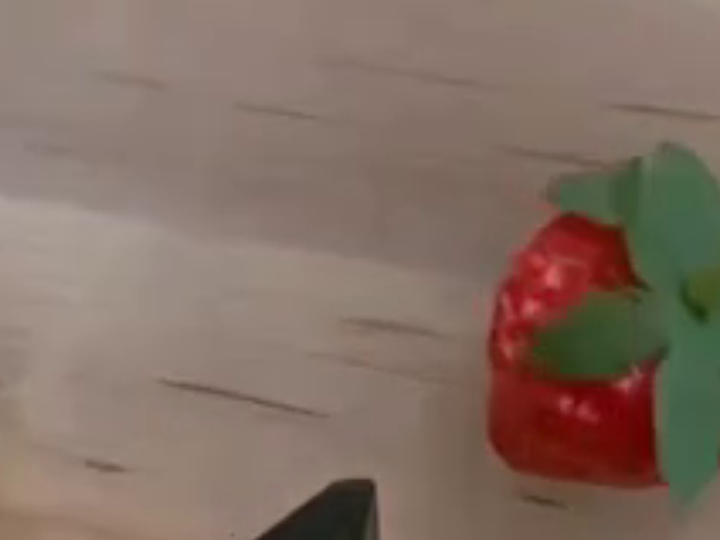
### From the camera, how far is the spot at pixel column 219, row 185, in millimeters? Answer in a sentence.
From the viewpoint of this photo, the spot at pixel column 219, row 185 is 139 mm away.

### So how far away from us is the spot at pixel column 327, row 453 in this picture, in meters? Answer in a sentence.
The spot at pixel column 327, row 453 lies at roughly 0.143 m from the camera.

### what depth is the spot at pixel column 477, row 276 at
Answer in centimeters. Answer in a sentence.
From the viewpoint of this photo, the spot at pixel column 477, row 276 is 13.6 cm away.

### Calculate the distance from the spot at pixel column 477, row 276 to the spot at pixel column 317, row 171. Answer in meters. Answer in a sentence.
The spot at pixel column 477, row 276 and the spot at pixel column 317, row 171 sit about 0.023 m from each other.

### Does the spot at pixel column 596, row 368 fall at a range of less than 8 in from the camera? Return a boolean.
True

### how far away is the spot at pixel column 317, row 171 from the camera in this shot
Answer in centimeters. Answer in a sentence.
The spot at pixel column 317, row 171 lies at roughly 13.7 cm from the camera.

